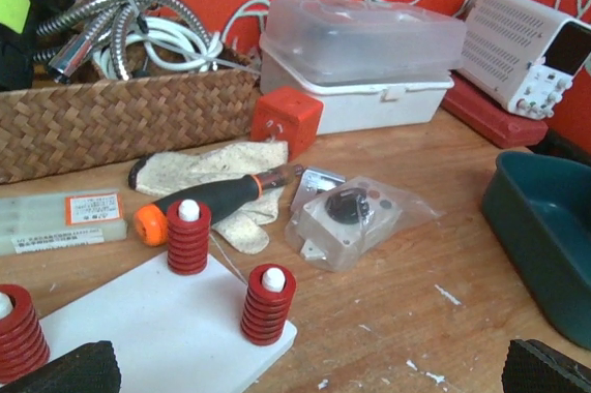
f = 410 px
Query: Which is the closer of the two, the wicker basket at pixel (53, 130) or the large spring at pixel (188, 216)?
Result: The large spring is nearer.
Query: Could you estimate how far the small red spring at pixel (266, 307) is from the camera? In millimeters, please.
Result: 246 millimeters or so.
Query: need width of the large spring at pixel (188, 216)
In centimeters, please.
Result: 2.7 centimeters, roughly.
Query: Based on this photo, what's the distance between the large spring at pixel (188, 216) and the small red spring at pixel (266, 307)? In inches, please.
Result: About 3.3 inches apart.
